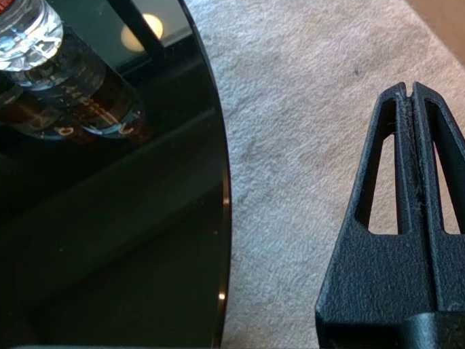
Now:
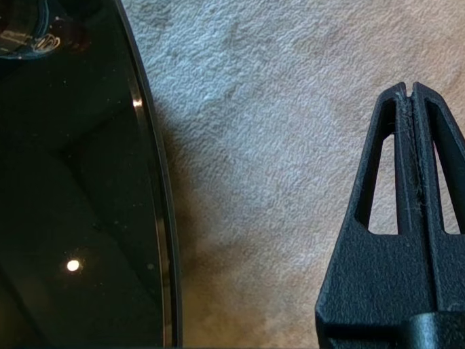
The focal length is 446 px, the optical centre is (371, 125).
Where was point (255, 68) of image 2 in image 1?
[266, 178]
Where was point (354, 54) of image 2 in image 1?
[349, 166]
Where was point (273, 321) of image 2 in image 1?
out of view
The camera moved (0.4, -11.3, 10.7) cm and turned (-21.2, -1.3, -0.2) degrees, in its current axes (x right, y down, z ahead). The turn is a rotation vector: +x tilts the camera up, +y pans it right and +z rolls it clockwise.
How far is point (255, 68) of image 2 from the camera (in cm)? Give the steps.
Same point in image 1: (266, 178)
Lens distortion: small
Corrected for the turn = (266, 178) rotated by (21.2, 1.3, 0.2) degrees = (274, 10)
Parallax in y = 10 − 68 = -58 px
Pixels from centre = 10 − 125 = -115 px
Depth = (focal length × move down − pixels from centre × move ahead) ÷ parallax = (446 × (-11.3) − (-115) × 10.7) ÷ (-58) = (-5039.8 − (-1230.5)) ÷ (-58) = -3809.3 ÷ (-58) = 65.7 cm
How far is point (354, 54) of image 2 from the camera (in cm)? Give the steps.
Same point in image 1: (349, 166)
Lens distortion: small
Corrected for the turn = (349, 166) rotated by (21.2, 1.3, 0.2) degrees = (359, -2)
Parallax in y = -2 − 54 = -56 px
Pixels from centre = -2 − 125 = -127 px
Depth = (focal length × move down − pixels from centre × move ahead) ÷ parallax = (446 × (-11.3) − (-127) × 10.7) ÷ (-56) = (-5039.8 − (-1358.9)) ÷ (-56) = -3680.9 ÷ (-56) = 65.7 cm
